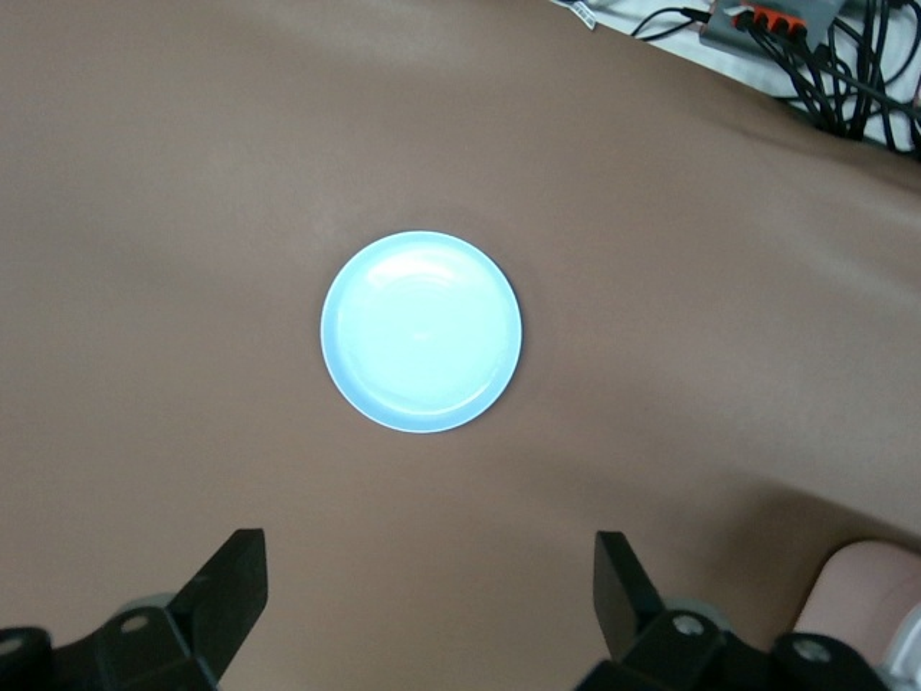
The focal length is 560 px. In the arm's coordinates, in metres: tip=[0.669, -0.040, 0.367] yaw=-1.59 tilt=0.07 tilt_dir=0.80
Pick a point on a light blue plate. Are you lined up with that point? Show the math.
Light blue plate: pixel (420, 324)
Where the gripper would land: (475, 403)
Gap right in the image ≈ -0.050 m
Gap up in the image ≈ 0.075 m
Image right, in the arm's axes = (cos(yaw), sin(yaw)) = (cos(-1.59), sin(-1.59)) = (-0.019, -1.000)
Image up, in the arm's axes = (-sin(yaw), cos(yaw)) = (1.000, -0.019)
Move = gap right × image right + gap up × image up = -0.050 × (-0.019, -1.000) + 0.075 × (1.000, -0.019) = (0.076, 0.049) m
New position = tip + move = (0.669, -0.040) + (0.076, 0.049) = (0.745, 0.009) m
Length of the move = √(0.076² + 0.049²) = 0.090 m
Lined up (within 0.02 m)? 0.090 ≥ 0.02, so no
